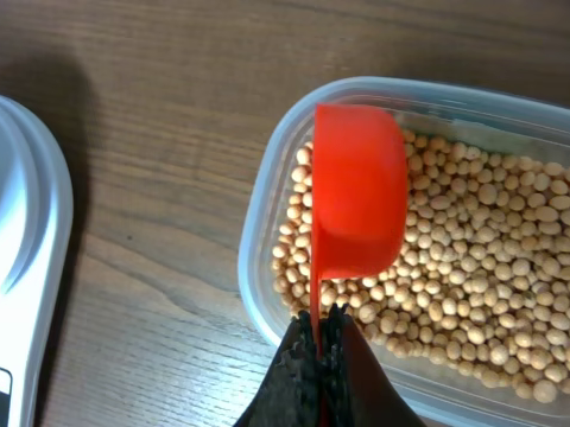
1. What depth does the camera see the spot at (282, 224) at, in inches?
That's 6.4 inches.
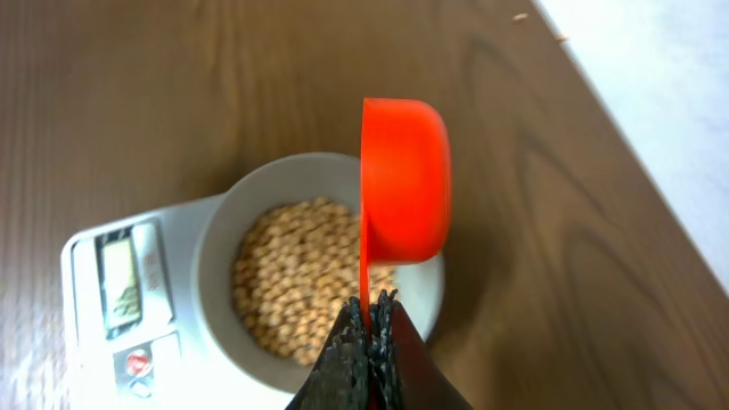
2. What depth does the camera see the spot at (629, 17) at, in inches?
That's 14.8 inches.
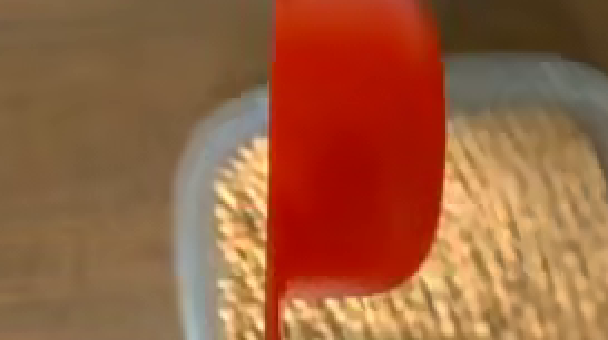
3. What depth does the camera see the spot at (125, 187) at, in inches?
That's 12.8 inches.
